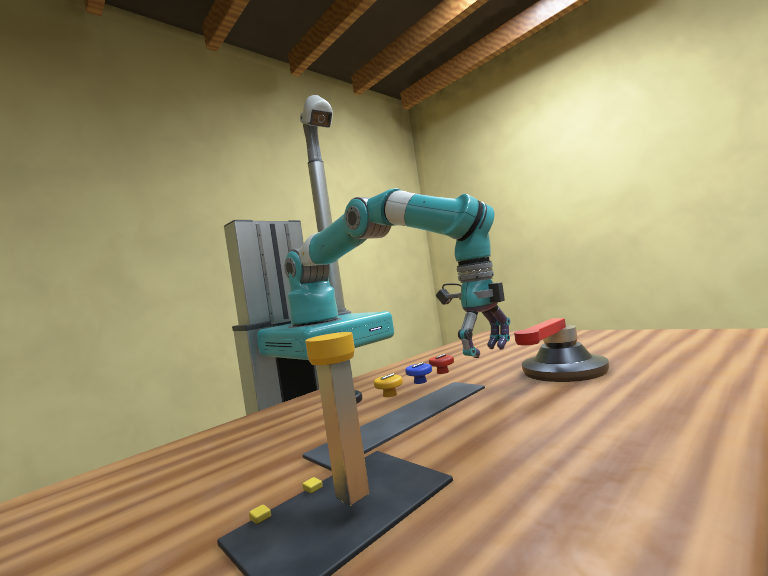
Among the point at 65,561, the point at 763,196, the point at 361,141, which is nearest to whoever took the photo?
the point at 65,561

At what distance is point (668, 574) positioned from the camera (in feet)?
0.80

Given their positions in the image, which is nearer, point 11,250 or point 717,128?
point 11,250

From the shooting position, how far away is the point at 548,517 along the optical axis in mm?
316

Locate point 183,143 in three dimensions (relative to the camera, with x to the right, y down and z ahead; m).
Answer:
(-1.291, -0.931, 2.431)

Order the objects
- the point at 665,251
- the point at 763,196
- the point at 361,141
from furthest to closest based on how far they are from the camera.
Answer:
the point at 361,141 → the point at 665,251 → the point at 763,196

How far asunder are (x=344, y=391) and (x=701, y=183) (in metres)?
2.95

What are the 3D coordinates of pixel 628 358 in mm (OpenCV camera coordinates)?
(476, 137, 735)

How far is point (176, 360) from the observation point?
2.29 metres

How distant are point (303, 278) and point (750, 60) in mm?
2866

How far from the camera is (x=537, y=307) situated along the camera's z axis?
3.21 metres

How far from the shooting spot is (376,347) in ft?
11.10

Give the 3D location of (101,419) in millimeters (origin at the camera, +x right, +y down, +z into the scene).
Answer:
(-1514, 705, 2023)

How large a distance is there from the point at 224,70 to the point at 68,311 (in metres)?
1.87

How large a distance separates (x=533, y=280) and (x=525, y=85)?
1.60m

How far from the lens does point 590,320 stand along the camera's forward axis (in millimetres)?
2921

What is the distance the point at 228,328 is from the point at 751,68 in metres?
3.50

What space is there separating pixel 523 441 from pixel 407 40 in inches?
118.25

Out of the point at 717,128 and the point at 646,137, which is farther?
the point at 646,137

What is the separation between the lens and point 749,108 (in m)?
2.17

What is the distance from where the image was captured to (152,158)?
2303mm

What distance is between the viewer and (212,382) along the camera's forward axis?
2419 millimetres
